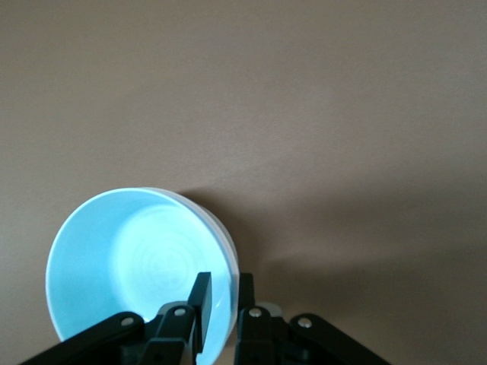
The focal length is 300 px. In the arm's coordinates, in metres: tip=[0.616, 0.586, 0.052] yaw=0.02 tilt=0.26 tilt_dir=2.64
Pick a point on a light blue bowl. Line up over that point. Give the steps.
Light blue bowl: pixel (131, 250)
Where the gripper would land: (247, 264)
Gap right in the picture ≈ -0.082 m
Gap up in the picture ≈ 0.013 m
Picture right, in the arm's axes = (cos(yaw), sin(yaw)) = (cos(0.02), sin(0.02)) = (1.000, 0.020)
Picture up, in the arm's axes = (-sin(yaw), cos(yaw)) = (-0.020, 1.000)
Move = gap right × picture right + gap up × picture up = -0.082 × (1.000, 0.020) + 0.013 × (-0.020, 1.000) = (-0.082, 0.011) m
Goal = tip + move = (0.616, 0.586) + (-0.082, 0.011) = (0.534, 0.597) m
Distance to move = √((-0.082)² + 0.011²) = 0.083 m
Already lined up (within 0.02 m)? 0.083 ≥ 0.02, so no
